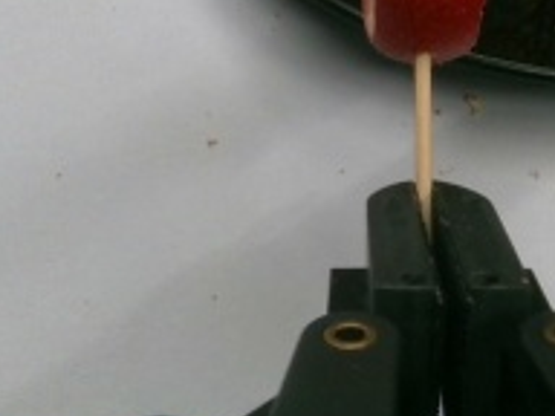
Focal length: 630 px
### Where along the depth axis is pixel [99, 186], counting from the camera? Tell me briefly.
From the lens, pixel [99, 186] is about 6.2 in away.

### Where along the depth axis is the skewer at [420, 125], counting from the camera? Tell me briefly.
From the lens, the skewer at [420, 125] is about 4.1 in away.

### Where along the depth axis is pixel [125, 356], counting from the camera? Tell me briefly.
From the lens, pixel [125, 356] is about 5.3 in away.

